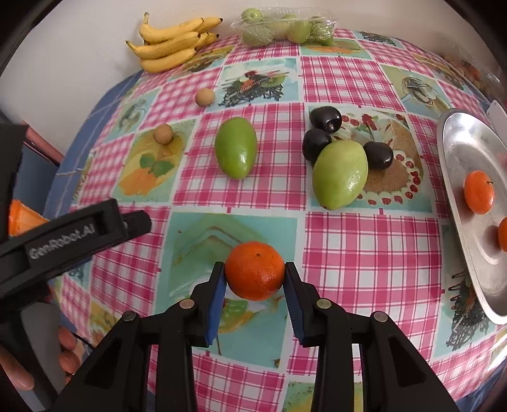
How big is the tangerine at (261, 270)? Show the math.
Real size ≈ 3.5 cm
Edges: (224, 270), (284, 270)
Size in pixels = 284 - 224 = 60 px
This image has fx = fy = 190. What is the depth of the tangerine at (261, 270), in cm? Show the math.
Depth = focal length * real size / size in pixels = 190 * 3.5 / 60 = 11.1 cm
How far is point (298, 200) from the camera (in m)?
0.15
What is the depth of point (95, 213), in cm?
6.5
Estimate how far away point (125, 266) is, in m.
0.17
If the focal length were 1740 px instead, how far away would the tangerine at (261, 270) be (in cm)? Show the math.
Depth = focal length * real size / size in pixels = 1740 * 3.5 / 60 = 101.5 cm
